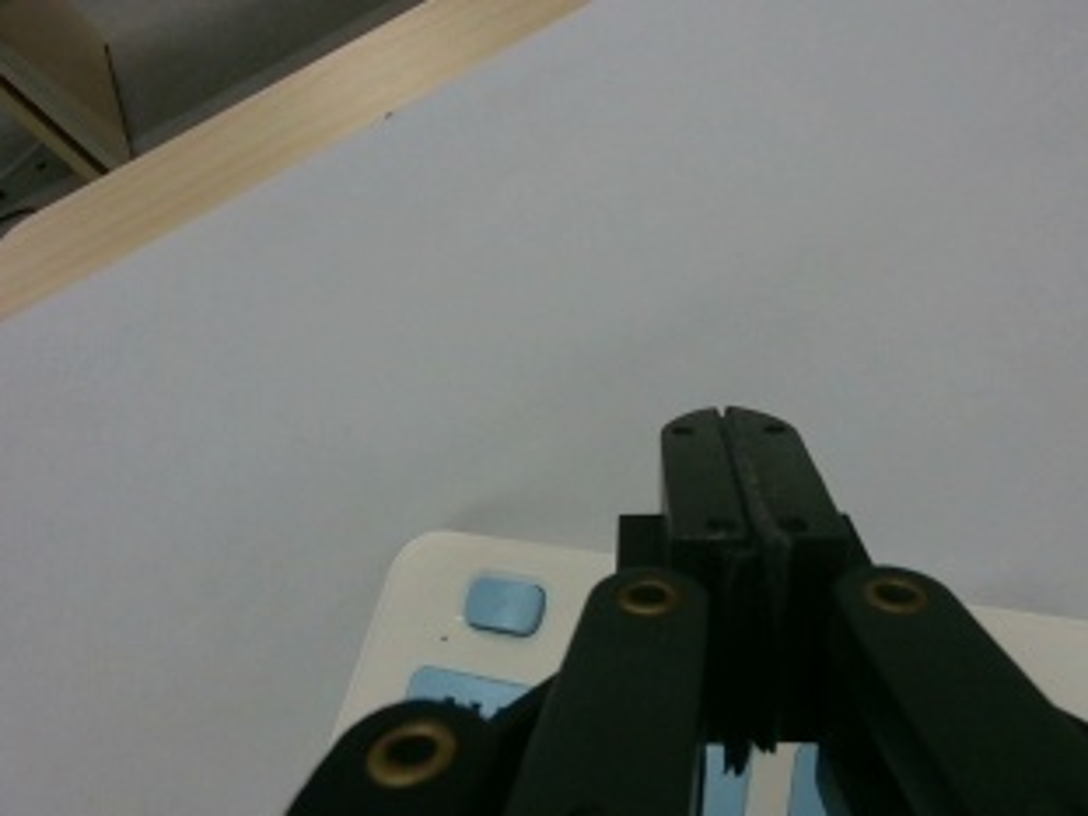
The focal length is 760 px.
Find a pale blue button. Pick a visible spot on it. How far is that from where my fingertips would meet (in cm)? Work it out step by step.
Where the fingertips would meet: at (726, 471), depth ≈ 11.4 cm
Pale blue button: at (505, 604), depth ≈ 17.1 cm
Forward = object depth - fingertip depth = 17.1 - 11.4 = 5.7 cm
Right of the fingertips ≈ -4.5 cm
Down from the fingertips ≈ 3.4 cm
Straight-line distance = sqrt(forward^2 + right^2 + down^2) = sqrt(5.7^2 + (-4.5)^2 + 3.4^2) = 8.0 cm
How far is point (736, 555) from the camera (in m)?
0.08
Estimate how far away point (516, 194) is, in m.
0.28
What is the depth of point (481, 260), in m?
0.27
